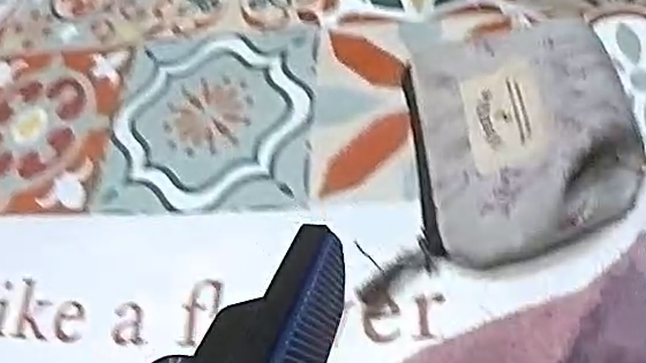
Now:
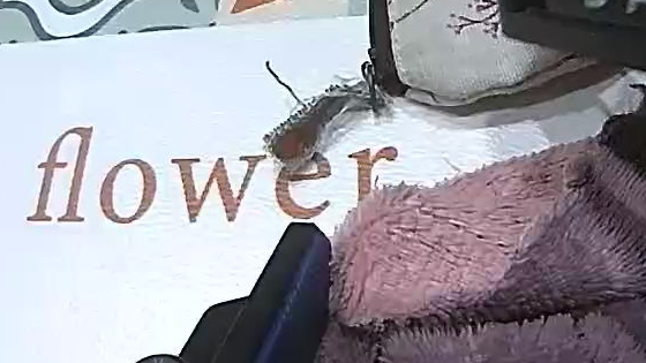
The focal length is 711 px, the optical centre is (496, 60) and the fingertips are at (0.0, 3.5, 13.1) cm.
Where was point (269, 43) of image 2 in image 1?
[350, 222]
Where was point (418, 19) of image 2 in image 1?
[454, 203]
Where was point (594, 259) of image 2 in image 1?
[610, 353]
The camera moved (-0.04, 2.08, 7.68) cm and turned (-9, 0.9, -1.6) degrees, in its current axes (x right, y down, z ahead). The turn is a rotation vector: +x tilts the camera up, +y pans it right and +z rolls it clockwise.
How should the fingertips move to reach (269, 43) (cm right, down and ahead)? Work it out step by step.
Same point in image 1: (350, 222)
Lens distortion: small
Corrected for the turn = (350, 222) rotated by (9, -0.9, 1.6) degrees = (339, 104)
Parallax in x = 339 − 269 = 70 px
Pixels from centre = 339 − 496 = -157 px
Depth = (focal length × move right − pixels from centre × move ahead) / parallax = (711 × (-0.04) − (-157) × 7.68) / 70 = (-28.44 − (-1205.76)) / 70 = 1177.32 / 70 = 16.8 cm
Right of the camera ≈ -5.6 cm
Down from the camera ≈ -0.4 cm
From the fingertips = (right, down, depth) − fingertips = (-5.6, -0.4, 16.8) − (0.0, 3.5, 13.1) = (-5.6, -3.9, 3.7) cm
Would the fingertips close on that exact spot? no
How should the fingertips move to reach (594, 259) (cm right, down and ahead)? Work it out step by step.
Same point in image 1: (610, 353)
Lens distortion: too large to triangulate
Depth by eye ≈ 11.6 cm
Right of the camera ≈ 1.7 cm
Down from the camera ≈ 3.4 cm
From the fingertips = (right, down, depth) − fingertips = (1.7, 3.4, 11.6) − (0.0, 3.5, 13.1) = (1.7, -0.1, -1.5) cm
Would the fingertips close on that exact spot? yes
